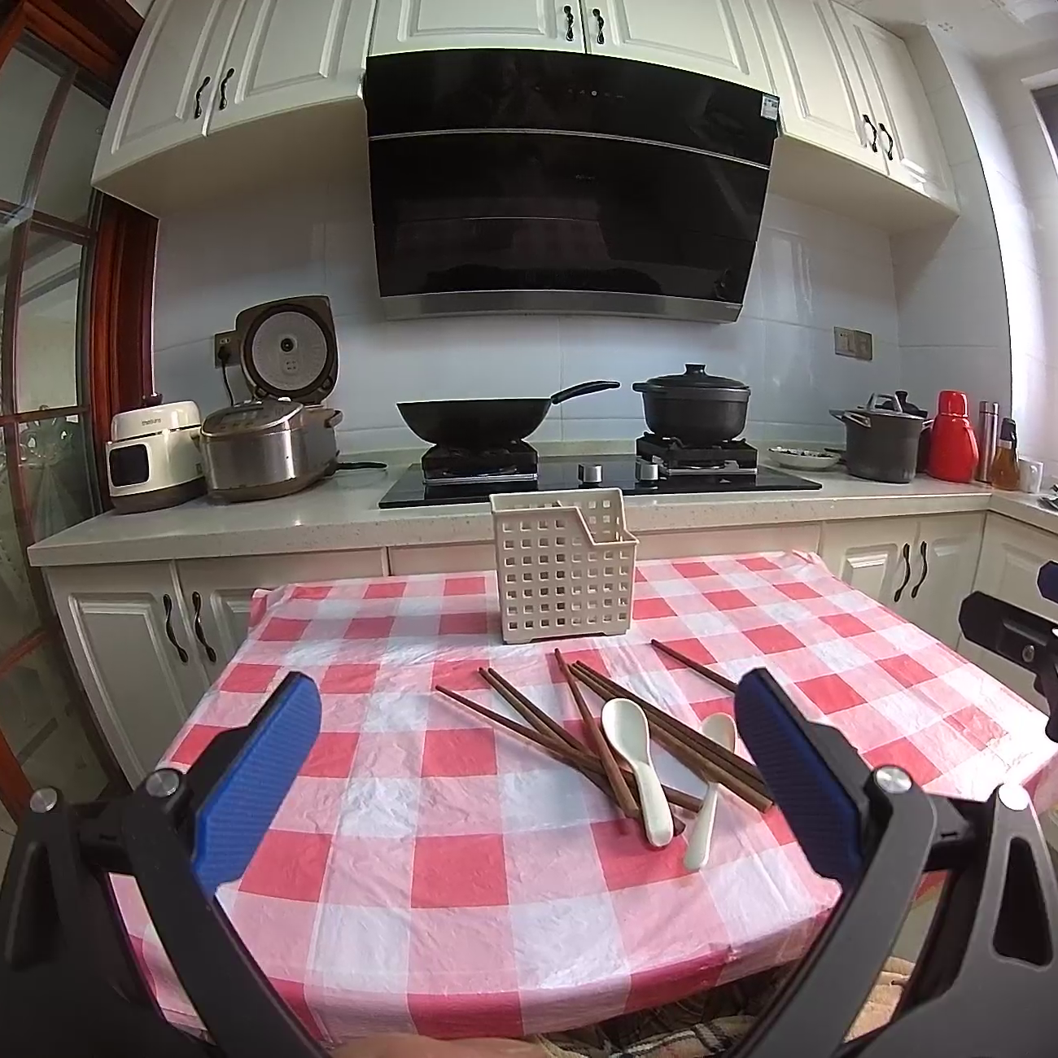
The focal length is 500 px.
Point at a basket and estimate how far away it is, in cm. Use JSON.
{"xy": [564, 548], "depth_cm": 50.2}
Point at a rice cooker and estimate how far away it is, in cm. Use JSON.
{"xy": [153, 449], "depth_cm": 81.9}
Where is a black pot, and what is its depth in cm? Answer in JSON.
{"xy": [695, 405], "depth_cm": 91.8}
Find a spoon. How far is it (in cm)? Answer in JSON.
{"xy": [622, 718], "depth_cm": 37.3}
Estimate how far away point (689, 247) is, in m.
1.012
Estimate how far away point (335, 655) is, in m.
0.503
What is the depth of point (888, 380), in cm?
133.7
